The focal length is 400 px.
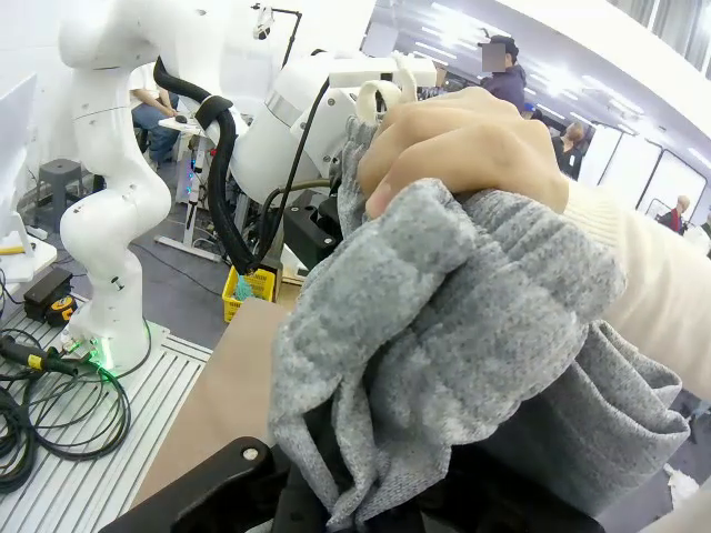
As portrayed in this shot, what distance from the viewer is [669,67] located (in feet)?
8.580

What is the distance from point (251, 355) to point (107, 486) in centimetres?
37.1

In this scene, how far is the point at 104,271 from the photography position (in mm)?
615

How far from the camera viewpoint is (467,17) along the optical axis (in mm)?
4068

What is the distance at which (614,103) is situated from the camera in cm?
449.7

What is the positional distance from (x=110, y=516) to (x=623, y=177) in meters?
5.942

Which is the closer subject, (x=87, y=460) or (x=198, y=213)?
(x=87, y=460)

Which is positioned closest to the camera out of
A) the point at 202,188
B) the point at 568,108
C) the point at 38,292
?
the point at 38,292

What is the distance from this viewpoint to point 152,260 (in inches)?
89.47

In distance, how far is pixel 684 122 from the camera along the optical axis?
10.444 feet

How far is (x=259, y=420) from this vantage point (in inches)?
24.13

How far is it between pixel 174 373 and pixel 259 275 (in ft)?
4.529

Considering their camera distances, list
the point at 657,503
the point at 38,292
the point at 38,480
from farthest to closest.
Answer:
the point at 657,503 → the point at 38,292 → the point at 38,480

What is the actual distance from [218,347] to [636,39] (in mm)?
4149

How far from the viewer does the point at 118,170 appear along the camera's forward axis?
600mm

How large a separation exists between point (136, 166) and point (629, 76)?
14.614 ft

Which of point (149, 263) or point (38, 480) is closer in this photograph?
point (38, 480)

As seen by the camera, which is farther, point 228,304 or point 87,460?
point 228,304

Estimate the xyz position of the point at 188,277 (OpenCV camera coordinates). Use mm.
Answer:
(-992, -10, 2266)

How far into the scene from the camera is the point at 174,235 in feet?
8.400

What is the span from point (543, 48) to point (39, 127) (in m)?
5.088

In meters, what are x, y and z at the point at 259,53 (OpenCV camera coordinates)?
(-0.613, -1.439, 2.260)

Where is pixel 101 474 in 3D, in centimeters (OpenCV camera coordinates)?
(-44.2, 34.2, 54.6)
